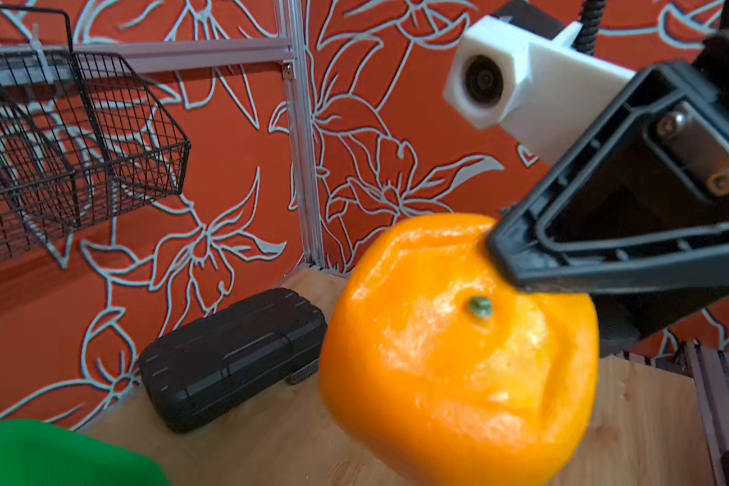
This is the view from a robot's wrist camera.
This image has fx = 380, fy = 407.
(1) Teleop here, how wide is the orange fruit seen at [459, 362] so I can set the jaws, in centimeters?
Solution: 6.5 cm
